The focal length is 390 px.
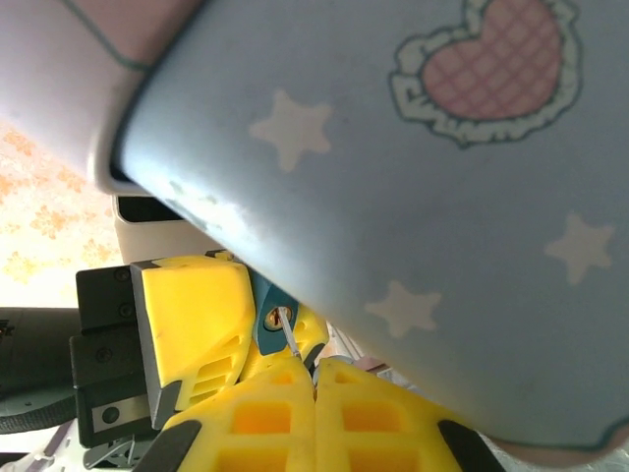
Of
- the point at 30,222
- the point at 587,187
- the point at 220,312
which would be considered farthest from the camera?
the point at 30,222

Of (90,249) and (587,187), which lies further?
(90,249)

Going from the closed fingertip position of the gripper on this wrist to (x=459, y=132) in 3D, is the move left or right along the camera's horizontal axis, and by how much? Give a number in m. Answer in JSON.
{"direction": "right", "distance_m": 0.019}

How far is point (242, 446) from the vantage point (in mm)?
59

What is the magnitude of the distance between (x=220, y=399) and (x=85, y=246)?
715 mm

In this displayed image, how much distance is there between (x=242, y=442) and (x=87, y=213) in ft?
2.36

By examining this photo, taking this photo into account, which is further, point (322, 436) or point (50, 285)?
point (50, 285)

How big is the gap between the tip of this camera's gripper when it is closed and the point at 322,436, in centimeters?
3.4

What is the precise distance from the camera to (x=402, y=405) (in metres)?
0.07

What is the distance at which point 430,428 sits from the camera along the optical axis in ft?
0.20

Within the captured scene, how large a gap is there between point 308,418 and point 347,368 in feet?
0.07

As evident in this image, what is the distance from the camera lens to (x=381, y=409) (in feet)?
0.23

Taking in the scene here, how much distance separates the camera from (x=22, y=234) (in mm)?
645

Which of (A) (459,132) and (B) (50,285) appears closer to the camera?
(A) (459,132)

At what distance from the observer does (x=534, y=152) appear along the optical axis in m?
0.05

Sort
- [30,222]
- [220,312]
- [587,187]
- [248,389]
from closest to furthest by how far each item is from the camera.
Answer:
[587,187] → [248,389] → [220,312] → [30,222]

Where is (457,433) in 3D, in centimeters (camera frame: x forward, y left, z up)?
(6.1, -2.2, -3.2)

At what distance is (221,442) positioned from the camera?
0.06m

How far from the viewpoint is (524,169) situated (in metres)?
0.05

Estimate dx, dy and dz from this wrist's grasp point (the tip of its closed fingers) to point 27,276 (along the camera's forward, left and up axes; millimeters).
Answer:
(565, 505, -41)

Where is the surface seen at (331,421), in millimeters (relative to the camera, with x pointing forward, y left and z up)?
(64, -2, -31)

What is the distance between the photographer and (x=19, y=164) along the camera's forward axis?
62.5cm

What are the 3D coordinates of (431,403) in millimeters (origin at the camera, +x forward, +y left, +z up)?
(69, -20, -31)

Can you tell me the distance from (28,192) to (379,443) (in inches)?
30.14

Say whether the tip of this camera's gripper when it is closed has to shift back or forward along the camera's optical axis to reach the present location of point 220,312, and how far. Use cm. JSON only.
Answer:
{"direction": "forward", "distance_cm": 2.8}

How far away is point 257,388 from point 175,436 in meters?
0.02
